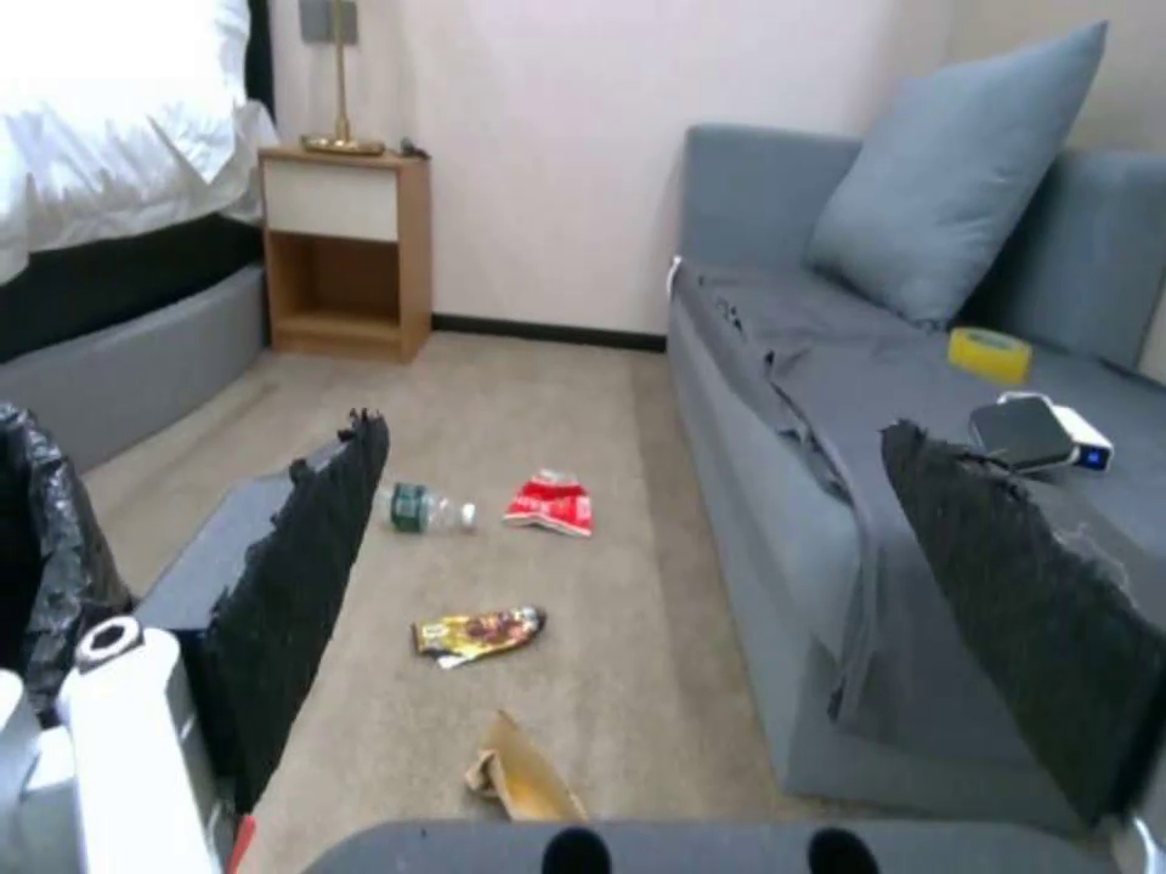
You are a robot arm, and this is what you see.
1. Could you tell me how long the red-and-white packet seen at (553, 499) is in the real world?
5.8in.
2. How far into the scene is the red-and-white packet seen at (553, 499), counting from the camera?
46.0in.
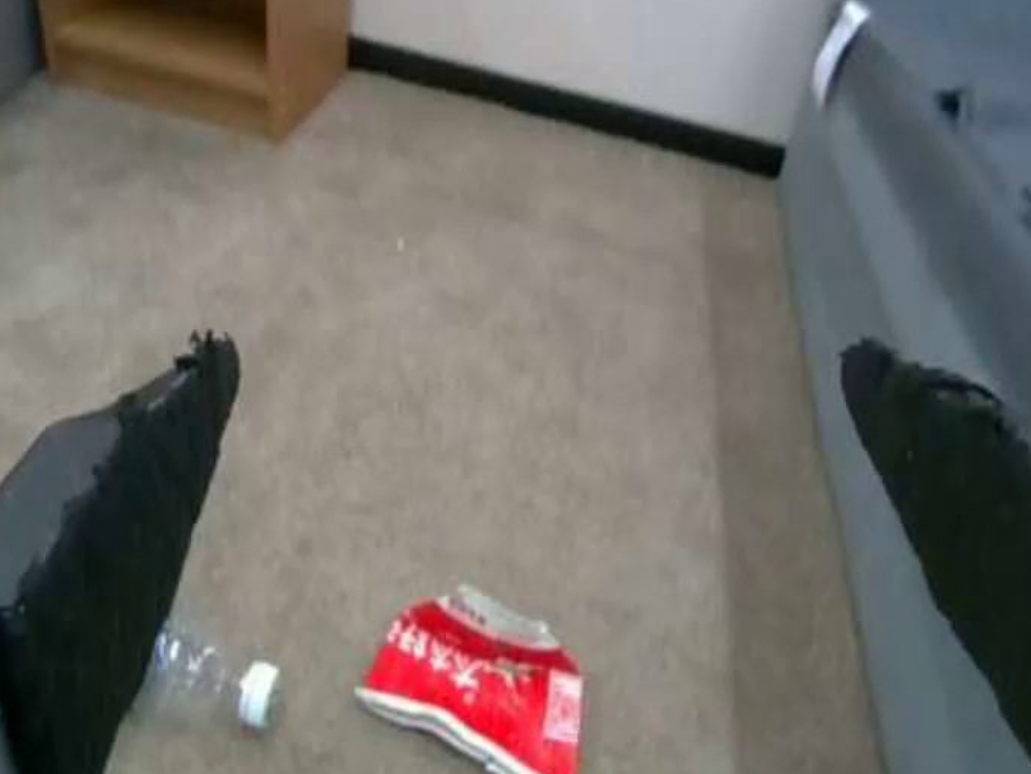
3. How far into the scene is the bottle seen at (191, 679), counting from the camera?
20.9in.
